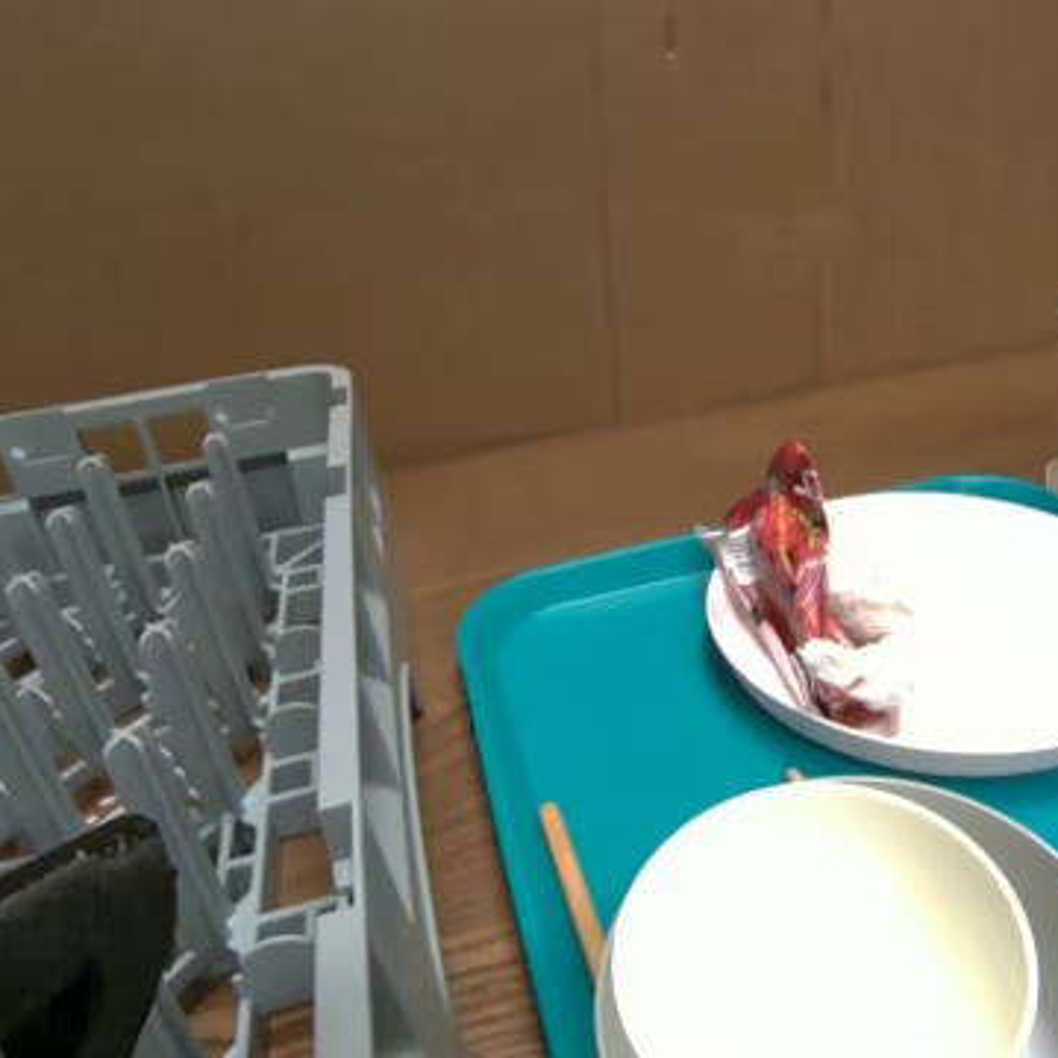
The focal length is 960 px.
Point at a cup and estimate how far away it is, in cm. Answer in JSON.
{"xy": [824, 927], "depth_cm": 18.6}
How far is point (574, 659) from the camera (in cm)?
40.9
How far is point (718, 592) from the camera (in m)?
0.410
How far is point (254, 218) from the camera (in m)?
0.519
